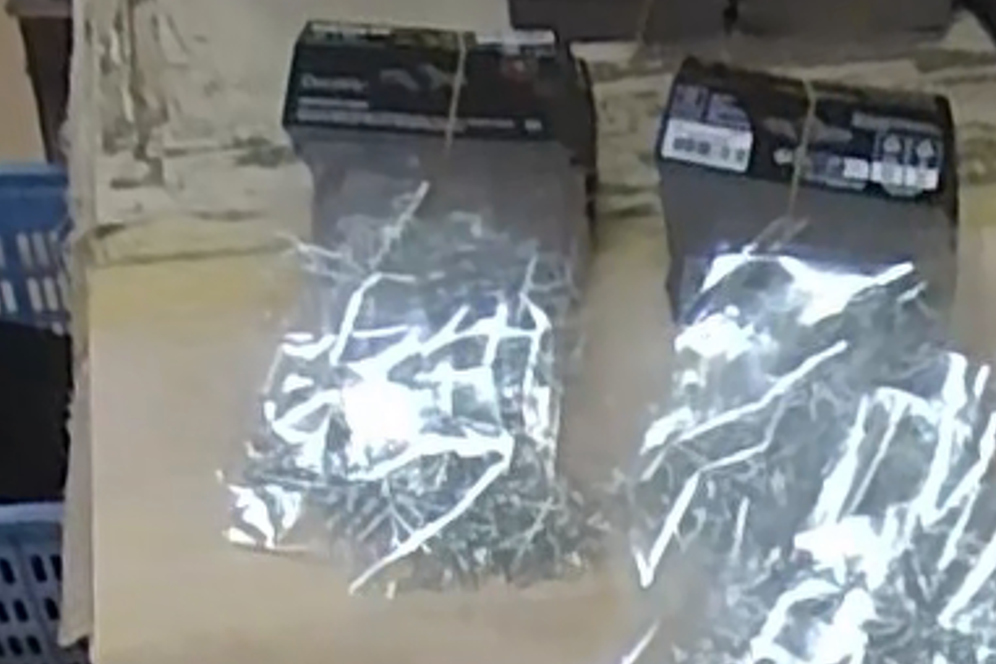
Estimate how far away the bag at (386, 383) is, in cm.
50.8
